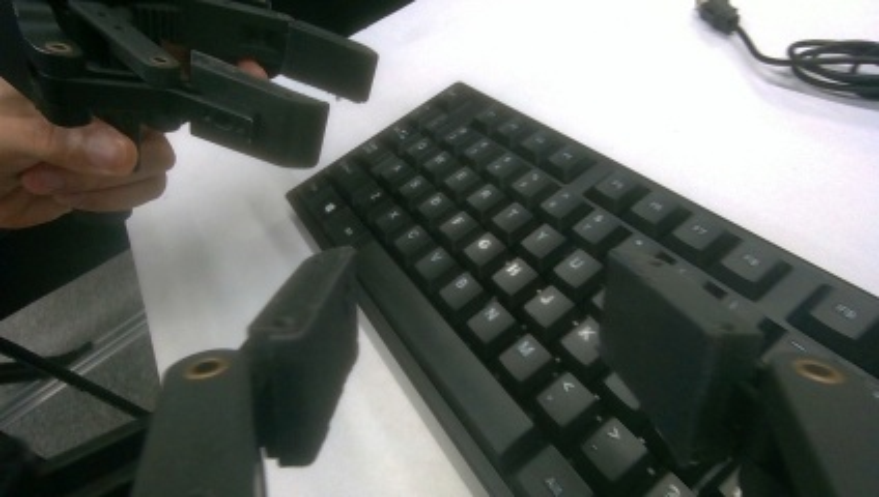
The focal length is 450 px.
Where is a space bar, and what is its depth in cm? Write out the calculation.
Position in the image: (492, 417)
Edges: (423, 366), (459, 338)
Span in pixels = sqrt((459 - 423)**2 + (366 - 338)**2) = 46 px
Physical span ~ 1.6 cm
Distance from the camera = focal length * physical span / span in pixels = 450 * 1.6 / 46 = 15.7 cm
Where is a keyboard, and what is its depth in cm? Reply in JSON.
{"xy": [484, 210], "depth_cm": 20.0}
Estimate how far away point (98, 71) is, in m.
0.131
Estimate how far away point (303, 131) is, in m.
0.140
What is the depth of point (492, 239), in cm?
18.7
